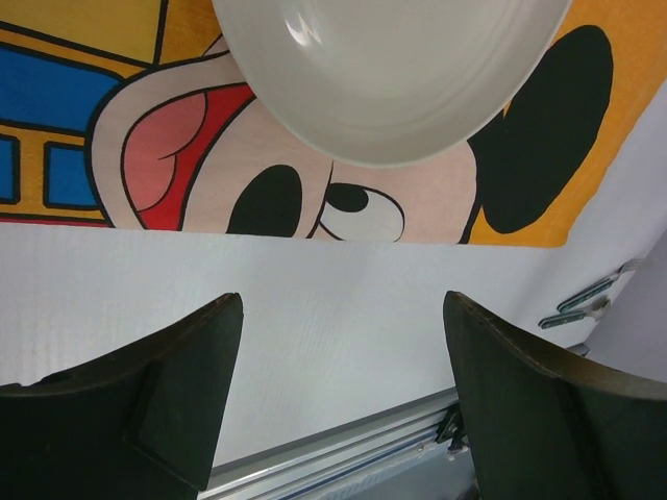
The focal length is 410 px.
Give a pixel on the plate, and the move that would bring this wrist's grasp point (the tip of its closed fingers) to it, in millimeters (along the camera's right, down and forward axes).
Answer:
(391, 73), offset (26, -111, 62)

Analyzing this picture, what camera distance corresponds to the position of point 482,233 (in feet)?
1.144

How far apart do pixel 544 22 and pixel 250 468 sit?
1.315 feet

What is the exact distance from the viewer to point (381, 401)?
1.403 ft

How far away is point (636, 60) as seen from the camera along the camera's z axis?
1.074ft

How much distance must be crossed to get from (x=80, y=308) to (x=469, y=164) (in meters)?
0.253

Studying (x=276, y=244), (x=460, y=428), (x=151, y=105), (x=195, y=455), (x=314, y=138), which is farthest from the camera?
(x=460, y=428)

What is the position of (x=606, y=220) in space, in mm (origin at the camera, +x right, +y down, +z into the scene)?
(319, -36, 481)

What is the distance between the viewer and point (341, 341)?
1.071 feet

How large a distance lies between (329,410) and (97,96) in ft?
1.050

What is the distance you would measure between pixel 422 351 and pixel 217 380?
0.323m

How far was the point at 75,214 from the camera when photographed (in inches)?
6.70

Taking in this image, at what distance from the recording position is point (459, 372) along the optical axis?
12.9 centimetres

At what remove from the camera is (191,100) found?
17.0cm

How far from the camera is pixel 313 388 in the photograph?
343 mm

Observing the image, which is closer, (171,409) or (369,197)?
(171,409)

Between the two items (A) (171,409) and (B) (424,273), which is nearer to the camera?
(A) (171,409)

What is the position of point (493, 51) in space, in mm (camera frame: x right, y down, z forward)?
(88, -113, 230)
